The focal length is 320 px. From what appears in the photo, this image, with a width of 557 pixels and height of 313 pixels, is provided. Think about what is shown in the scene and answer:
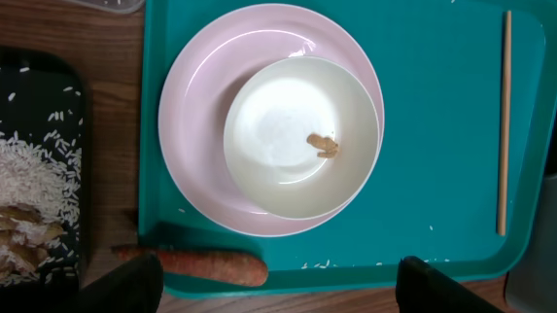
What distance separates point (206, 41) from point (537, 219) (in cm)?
40.2

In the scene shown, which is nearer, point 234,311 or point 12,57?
point 12,57

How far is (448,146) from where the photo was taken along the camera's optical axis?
1.065 feet

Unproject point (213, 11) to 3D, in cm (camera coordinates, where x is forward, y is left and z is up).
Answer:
(24.8, 5.1, 11.4)

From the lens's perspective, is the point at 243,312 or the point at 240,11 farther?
the point at 243,312

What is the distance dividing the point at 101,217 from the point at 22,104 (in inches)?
3.95

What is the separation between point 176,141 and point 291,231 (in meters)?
0.124

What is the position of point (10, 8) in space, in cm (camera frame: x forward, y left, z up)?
(21.9, 18.7, 10.3)

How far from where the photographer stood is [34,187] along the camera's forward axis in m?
0.235

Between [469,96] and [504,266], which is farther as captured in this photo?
[504,266]

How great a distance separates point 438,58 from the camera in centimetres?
30.5

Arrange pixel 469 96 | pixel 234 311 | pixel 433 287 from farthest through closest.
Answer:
1. pixel 469 96
2. pixel 234 311
3. pixel 433 287

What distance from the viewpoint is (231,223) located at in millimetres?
264

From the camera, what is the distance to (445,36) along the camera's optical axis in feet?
0.995

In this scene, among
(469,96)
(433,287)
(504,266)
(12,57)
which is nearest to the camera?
(433,287)

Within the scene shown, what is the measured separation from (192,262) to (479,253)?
320 mm

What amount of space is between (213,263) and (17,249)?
0.143 m

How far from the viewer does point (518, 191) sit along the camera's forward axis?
35.8 centimetres

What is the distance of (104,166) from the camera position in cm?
25.0

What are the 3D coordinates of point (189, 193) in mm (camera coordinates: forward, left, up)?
(250, 71, -30)

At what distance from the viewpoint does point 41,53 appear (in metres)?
0.225

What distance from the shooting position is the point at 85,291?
0.068 meters

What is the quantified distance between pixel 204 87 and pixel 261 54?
5.3 cm
